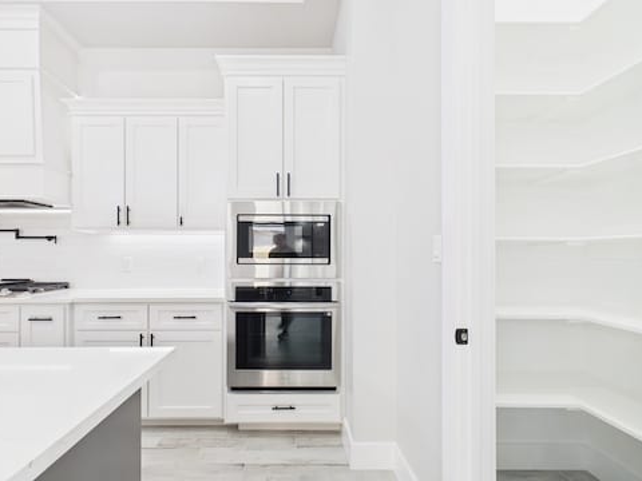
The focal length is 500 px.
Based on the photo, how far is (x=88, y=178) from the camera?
3337 mm

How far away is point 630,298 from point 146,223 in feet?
9.25

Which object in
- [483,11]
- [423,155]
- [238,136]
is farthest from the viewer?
[238,136]

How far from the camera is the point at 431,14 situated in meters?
1.99

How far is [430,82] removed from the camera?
2008 mm

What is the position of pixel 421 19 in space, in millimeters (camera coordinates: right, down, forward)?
(417, -919, 2115)

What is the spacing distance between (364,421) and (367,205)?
1162 mm

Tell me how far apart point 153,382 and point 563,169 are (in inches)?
103

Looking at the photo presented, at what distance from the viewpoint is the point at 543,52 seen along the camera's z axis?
254cm

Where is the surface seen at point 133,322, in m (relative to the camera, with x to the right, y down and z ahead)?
(-1.20, 0.53, 3.14)

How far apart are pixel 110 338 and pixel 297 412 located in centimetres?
128

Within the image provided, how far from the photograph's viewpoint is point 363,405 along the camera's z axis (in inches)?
106

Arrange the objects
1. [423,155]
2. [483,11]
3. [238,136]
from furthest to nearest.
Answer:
[238,136] → [423,155] → [483,11]

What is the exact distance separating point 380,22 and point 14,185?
245 centimetres

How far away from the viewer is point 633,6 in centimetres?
232

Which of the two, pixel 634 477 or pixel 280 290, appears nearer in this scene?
pixel 634 477

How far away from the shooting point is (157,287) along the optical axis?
371 cm

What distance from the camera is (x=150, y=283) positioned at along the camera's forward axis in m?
3.72

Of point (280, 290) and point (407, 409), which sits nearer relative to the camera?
point (407, 409)

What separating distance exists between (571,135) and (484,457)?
1728 millimetres

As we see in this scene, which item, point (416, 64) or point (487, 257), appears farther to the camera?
point (416, 64)

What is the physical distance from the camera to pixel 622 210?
8.01 ft

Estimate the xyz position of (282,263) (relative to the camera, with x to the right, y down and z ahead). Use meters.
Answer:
(-0.24, 0.15, 3.14)
